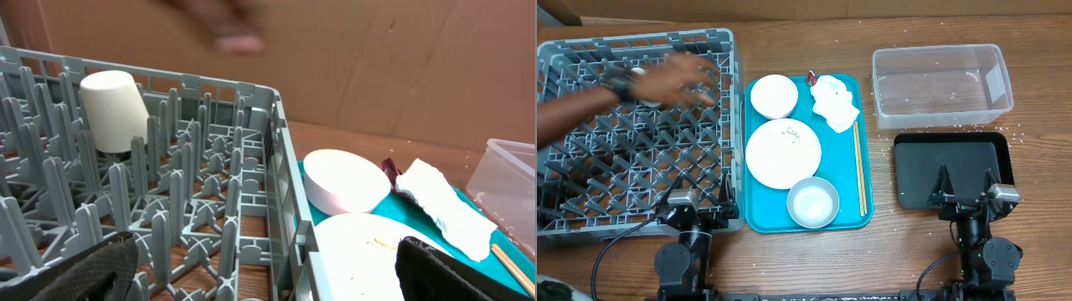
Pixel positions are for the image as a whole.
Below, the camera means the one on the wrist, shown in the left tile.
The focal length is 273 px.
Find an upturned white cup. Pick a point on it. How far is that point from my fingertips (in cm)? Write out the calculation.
Where the fingertips would meet: pixel (265, 247), depth ~ 9.5 cm
Upturned white cup: pixel (113, 110), depth ~ 31.8 cm
Ahead = object depth - fingertip depth = 31.8 - 9.5 = 22.3 cm
Right of the fingertips ~ -18.1 cm
Down from the fingertips ~ -8.2 cm
Total distance = sqrt(ahead**2 + right**2 + down**2) = sqrt(22.3**2 + (-18.1)**2 + (-8.2)**2) = 29.9 cm
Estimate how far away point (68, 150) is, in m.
0.348
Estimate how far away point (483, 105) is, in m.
0.602
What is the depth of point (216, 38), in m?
0.536
